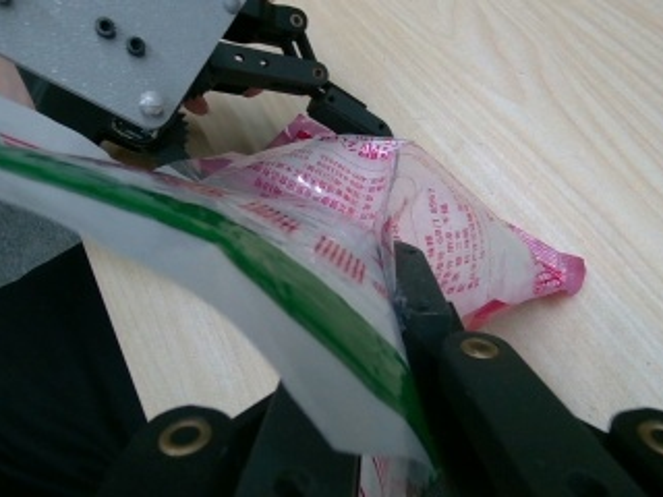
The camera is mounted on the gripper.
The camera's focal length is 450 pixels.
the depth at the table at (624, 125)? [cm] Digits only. 21.9
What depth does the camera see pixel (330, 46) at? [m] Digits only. 0.264
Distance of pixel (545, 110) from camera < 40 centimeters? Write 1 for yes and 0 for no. 1
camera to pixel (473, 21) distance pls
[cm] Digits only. 25.4
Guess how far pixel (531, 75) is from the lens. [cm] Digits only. 23.6
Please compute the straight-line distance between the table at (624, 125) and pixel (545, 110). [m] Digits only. 0.037
